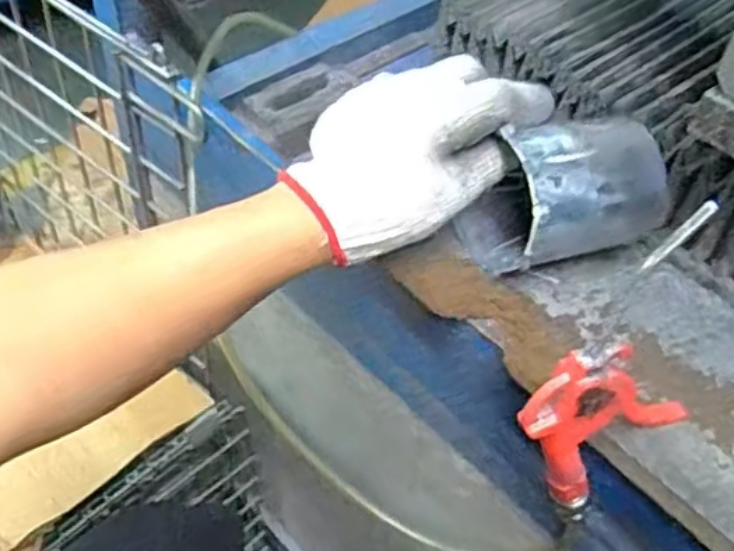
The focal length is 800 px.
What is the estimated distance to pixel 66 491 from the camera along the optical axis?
0.735 meters

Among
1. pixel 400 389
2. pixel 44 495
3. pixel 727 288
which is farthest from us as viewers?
pixel 44 495

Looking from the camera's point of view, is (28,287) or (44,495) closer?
(28,287)

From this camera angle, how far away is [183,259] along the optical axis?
44.7 centimetres

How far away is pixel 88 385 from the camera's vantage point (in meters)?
0.418

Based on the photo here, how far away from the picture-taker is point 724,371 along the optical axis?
1.647 feet

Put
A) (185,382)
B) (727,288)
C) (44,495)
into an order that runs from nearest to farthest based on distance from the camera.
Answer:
(727,288), (44,495), (185,382)

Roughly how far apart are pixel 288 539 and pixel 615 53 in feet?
2.524

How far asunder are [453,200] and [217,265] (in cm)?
14.5

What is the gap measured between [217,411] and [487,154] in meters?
0.469

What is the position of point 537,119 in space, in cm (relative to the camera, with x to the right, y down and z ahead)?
(10.6, -9.7, 49.5)

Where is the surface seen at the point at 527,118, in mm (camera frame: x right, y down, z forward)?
(98, -96, 486)

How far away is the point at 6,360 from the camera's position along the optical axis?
39.7 cm

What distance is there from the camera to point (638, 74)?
58.7 centimetres

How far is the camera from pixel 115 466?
2.494 feet

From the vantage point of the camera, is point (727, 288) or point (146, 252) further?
point (727, 288)

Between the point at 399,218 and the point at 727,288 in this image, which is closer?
the point at 399,218

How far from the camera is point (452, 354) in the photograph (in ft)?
1.789

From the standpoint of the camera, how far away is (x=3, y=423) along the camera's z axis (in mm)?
391

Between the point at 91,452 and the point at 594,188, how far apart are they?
1.764 feet

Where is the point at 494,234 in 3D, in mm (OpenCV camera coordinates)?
(87, -28, 543)

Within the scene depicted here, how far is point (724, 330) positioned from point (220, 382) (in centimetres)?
55.8

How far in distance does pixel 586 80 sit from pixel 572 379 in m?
0.286
